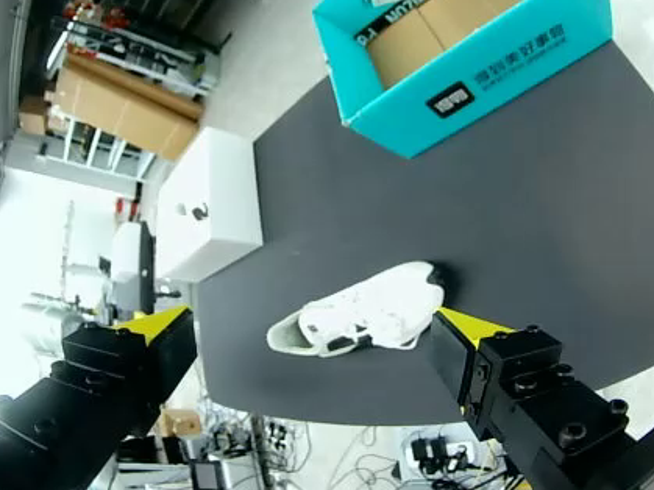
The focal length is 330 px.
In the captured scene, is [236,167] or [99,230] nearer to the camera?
[236,167]

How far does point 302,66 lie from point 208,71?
1617mm

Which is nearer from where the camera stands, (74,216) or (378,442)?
(378,442)

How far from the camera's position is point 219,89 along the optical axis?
10.028 feet

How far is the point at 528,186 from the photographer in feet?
1.214

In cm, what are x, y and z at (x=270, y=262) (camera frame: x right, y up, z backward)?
(-12.6, -4.1, -73.9)

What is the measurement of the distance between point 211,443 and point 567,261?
258.6 cm

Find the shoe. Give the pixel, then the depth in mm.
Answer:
(359,311), 450 mm

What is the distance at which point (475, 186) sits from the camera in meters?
0.425

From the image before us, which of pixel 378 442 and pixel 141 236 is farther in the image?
pixel 141 236

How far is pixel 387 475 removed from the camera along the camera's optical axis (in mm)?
1262

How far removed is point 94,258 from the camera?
3901mm

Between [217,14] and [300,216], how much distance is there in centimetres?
460.6

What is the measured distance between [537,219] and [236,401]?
31.63 inches

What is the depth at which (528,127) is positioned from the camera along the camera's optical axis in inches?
14.52

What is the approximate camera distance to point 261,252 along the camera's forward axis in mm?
770

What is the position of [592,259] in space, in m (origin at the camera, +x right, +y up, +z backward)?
(0.318, -0.032, -0.304)

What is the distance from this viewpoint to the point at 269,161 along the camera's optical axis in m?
0.788
